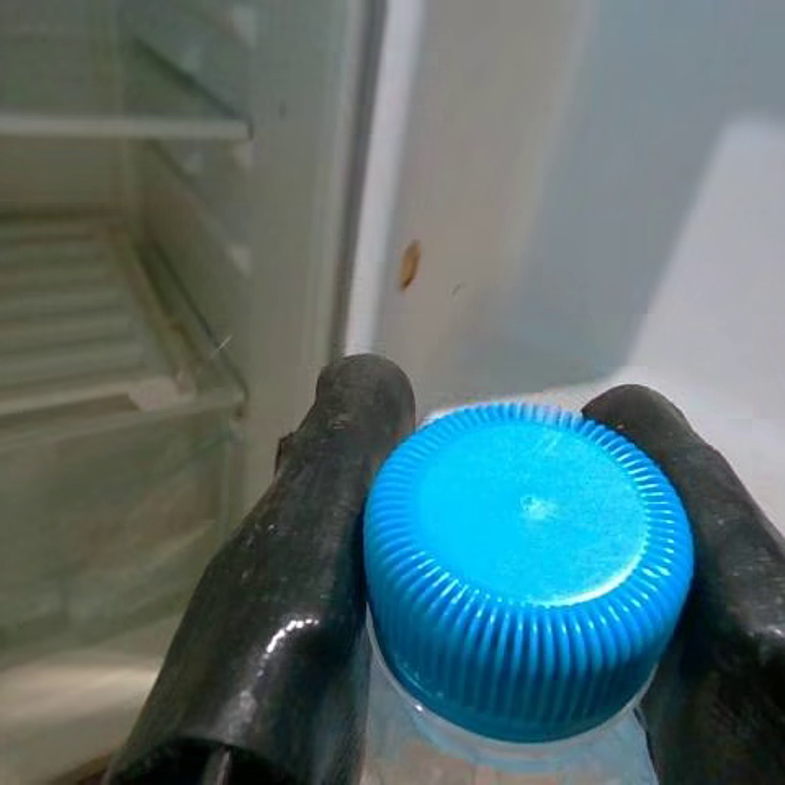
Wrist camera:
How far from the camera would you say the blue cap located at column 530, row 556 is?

62 millimetres

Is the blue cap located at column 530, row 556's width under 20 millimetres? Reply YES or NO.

NO

